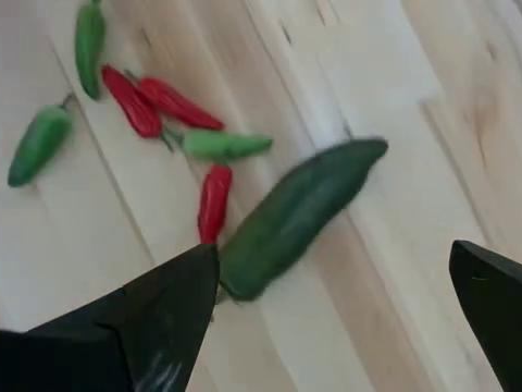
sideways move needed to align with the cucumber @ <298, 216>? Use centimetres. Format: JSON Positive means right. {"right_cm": -1.4}
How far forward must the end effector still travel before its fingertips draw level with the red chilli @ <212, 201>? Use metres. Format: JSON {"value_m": 0.103}
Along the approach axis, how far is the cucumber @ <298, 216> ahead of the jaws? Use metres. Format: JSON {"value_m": 0.088}
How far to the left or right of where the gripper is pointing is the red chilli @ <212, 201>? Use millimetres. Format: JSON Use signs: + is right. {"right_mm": -66}
